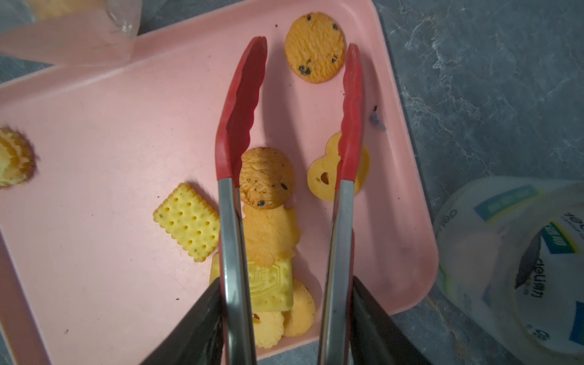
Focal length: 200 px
<question>To reach the cookie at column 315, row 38, what x, y, z offset in cm should be added to the fingertip position? Axes are the camera's: x right, y down, z forward.</question>
<answer>1.8, -13.8, 4.4</answer>
